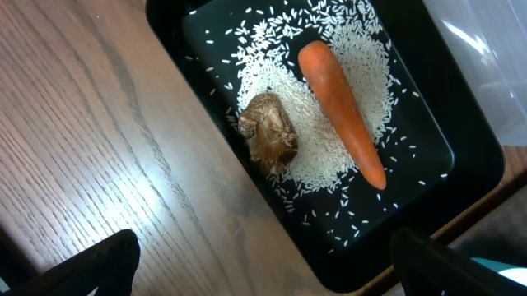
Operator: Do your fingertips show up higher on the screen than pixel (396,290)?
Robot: Yes.
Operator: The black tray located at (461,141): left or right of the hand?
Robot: Right, I think.
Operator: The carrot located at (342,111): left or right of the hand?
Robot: Right, I think.
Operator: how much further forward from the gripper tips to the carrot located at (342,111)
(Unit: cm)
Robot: Looks like 13.7 cm.
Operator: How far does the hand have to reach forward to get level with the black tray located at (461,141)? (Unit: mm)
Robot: I'd say 152 mm.
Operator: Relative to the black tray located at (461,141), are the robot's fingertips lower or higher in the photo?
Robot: The robot's fingertips are lower in the photo.
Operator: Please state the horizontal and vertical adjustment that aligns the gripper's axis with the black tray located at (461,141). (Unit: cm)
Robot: You'd move 18.1 cm to the right and 2.9 cm down.
